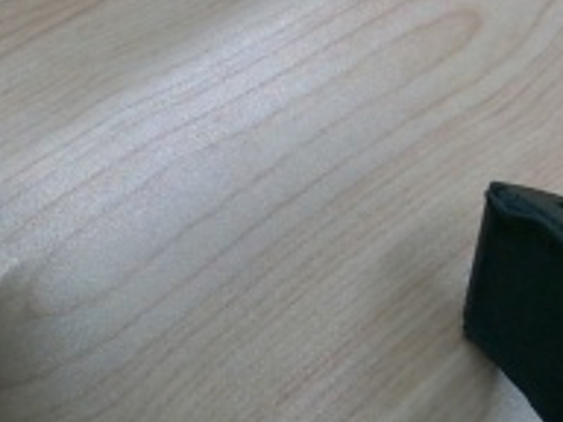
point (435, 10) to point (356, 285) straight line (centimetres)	6.4
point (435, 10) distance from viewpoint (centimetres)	14.0
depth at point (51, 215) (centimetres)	11.1
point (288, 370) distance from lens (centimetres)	10.5
